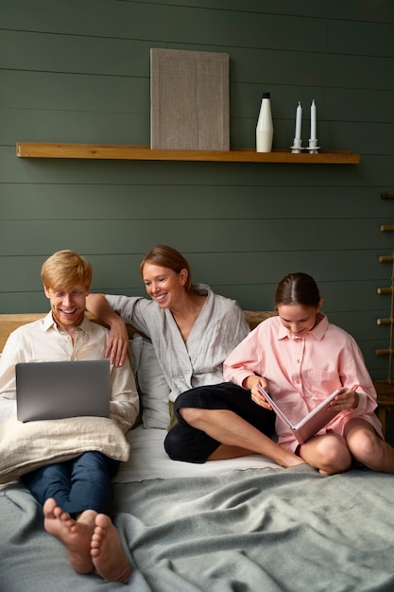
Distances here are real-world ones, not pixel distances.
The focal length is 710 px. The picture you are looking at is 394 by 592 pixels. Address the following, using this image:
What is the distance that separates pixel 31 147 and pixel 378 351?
1935 mm

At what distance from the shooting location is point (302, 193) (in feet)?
11.3

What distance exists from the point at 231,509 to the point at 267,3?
7.51 ft

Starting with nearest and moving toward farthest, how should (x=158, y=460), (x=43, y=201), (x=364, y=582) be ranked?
(x=364, y=582)
(x=158, y=460)
(x=43, y=201)

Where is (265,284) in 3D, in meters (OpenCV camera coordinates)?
(0.33, -0.06, 3.45)

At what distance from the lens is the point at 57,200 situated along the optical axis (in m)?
3.14

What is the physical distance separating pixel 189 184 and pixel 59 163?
600mm

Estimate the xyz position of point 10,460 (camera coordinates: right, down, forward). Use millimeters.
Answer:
(-610, 537, 2334)

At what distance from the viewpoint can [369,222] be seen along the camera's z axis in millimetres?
3551

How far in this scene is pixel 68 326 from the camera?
109 inches

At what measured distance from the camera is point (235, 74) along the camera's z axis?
3277 millimetres

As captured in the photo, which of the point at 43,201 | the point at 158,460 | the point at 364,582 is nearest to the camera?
the point at 364,582

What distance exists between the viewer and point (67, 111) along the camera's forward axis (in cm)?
309

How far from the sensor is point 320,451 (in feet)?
8.18

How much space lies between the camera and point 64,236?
317cm

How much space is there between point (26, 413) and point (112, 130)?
136 cm

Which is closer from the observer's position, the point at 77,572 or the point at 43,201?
the point at 77,572

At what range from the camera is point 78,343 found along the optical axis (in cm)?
277

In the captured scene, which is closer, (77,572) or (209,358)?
(77,572)

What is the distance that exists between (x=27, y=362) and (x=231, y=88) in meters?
1.60

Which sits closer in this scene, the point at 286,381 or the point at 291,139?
the point at 286,381

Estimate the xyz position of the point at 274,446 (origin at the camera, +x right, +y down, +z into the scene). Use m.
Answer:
(0.29, 0.56, 2.66)

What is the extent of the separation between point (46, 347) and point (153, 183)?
95 cm
